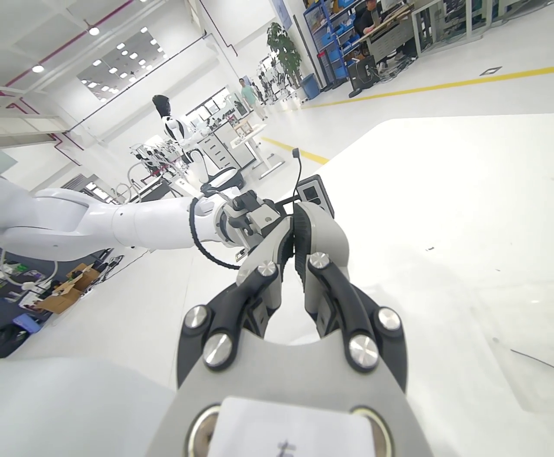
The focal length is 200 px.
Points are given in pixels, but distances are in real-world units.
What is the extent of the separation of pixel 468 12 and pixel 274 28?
356.5 centimetres

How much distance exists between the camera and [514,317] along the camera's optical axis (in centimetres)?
21.2

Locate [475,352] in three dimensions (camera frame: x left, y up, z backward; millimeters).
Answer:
(-197, -151, -209)

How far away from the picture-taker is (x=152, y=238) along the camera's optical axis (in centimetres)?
33.5

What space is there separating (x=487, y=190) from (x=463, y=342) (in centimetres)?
25.6

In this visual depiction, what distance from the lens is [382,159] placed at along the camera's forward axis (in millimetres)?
546

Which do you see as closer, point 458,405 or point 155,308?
point 458,405

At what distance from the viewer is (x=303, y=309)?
0.35m

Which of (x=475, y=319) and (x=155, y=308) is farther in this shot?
(x=155, y=308)

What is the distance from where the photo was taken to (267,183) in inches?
105.76

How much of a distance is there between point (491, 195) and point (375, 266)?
0.22 m

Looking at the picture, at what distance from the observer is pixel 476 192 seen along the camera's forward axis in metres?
0.34

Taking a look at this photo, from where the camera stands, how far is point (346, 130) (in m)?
2.61

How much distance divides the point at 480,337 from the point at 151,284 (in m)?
2.95

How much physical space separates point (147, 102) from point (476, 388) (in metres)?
6.90

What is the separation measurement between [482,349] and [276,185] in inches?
93.17

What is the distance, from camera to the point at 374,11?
10.762 feet

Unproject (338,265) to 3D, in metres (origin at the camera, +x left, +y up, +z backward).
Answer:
(-0.022, -0.025, -0.095)

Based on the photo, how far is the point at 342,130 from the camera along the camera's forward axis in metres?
2.71

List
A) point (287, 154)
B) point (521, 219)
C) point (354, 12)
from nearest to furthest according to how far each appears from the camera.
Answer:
point (521, 219) < point (287, 154) < point (354, 12)

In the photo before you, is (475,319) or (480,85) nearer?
(475,319)

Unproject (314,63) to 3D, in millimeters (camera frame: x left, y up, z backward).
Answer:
(-472, 3408, -4376)

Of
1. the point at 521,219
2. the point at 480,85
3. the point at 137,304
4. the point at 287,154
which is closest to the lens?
the point at 521,219
